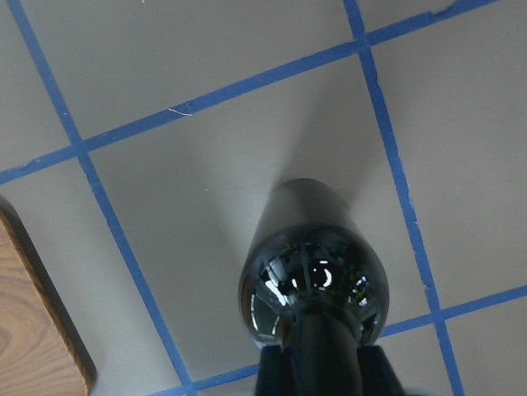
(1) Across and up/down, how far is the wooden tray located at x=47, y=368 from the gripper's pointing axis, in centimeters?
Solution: It's 24.4 centimeters to the left and 10.7 centimeters down.
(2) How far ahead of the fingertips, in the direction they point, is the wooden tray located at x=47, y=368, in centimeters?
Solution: About 22.7 centimeters, forward only.
